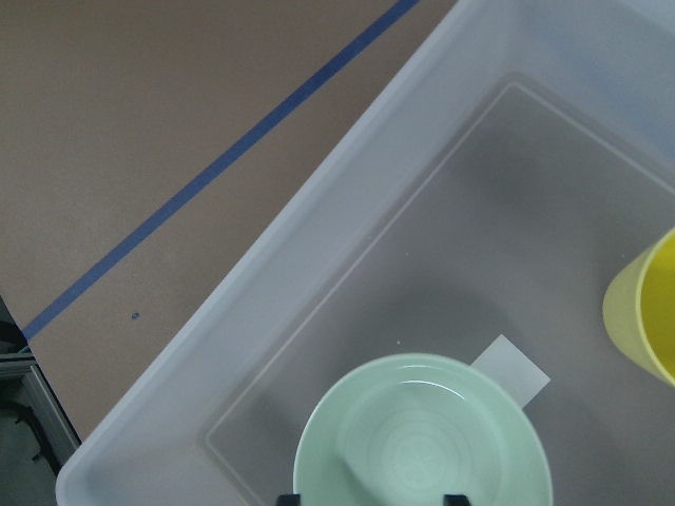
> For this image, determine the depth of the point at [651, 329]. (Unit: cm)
26 cm
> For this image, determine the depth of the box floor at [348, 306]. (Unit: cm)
29 cm
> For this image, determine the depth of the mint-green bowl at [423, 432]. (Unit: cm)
26 cm
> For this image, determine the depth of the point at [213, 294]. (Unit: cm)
20 cm
